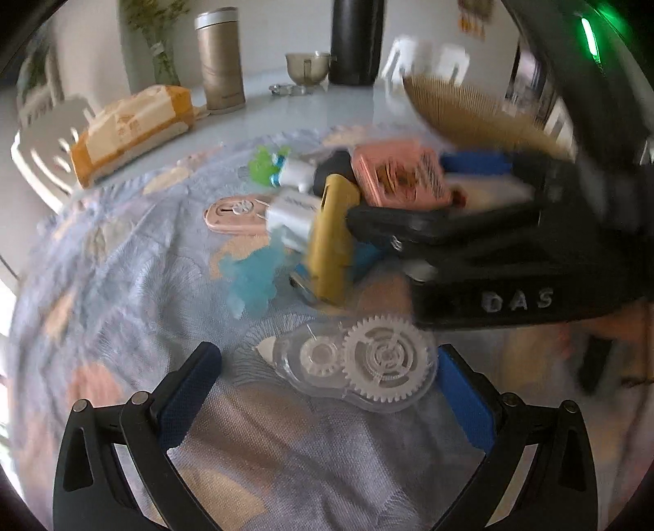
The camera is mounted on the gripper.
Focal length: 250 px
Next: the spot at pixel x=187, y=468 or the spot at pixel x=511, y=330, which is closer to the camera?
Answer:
spot at pixel x=187, y=468
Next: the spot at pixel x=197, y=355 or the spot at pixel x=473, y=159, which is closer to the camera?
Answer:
spot at pixel x=197, y=355
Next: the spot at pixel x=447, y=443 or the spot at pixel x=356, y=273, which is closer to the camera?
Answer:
spot at pixel x=447, y=443
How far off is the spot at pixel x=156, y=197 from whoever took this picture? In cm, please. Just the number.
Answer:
18.5
